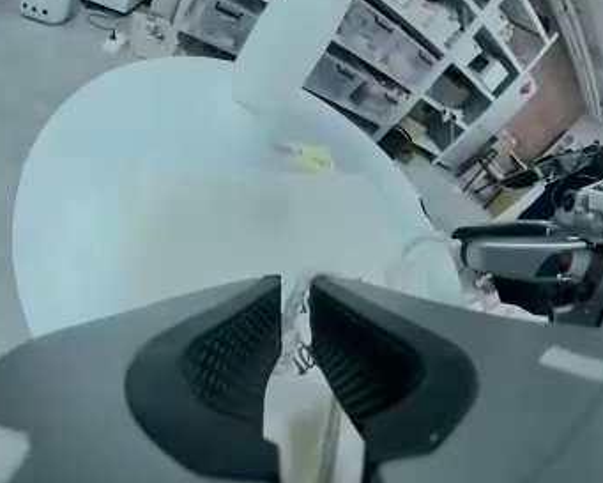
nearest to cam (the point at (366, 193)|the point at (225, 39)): The point at (366, 193).
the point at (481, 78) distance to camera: 6 feet.
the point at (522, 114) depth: 10 feet.
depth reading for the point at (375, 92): 6 feet.
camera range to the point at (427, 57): 5 feet.
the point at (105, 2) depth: 3 feet.
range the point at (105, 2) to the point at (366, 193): 7 feet.
